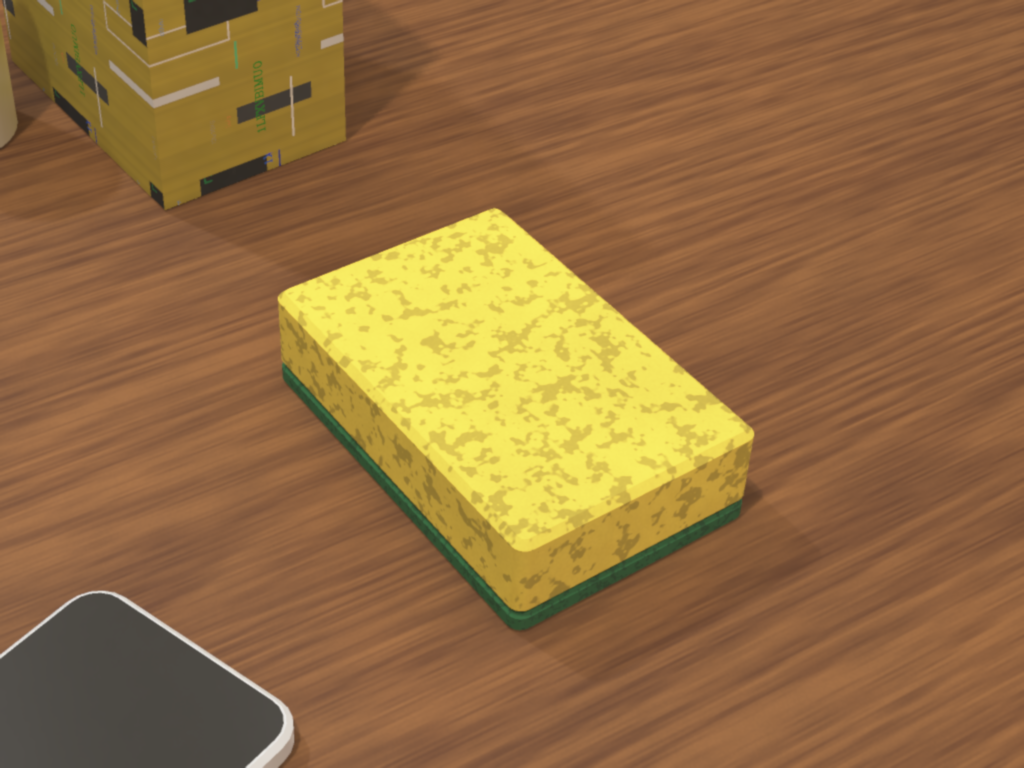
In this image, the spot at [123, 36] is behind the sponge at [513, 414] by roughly 8 centimeters.
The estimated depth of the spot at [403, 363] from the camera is 47 centimeters.
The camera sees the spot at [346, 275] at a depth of 50 centimeters.
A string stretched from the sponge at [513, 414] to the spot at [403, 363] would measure 3 centimeters.
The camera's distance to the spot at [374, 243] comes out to 56 centimeters.
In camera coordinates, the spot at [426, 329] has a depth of 48 centimeters.
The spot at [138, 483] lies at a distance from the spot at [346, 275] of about 8 centimeters.
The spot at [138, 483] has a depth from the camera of 48 centimeters.
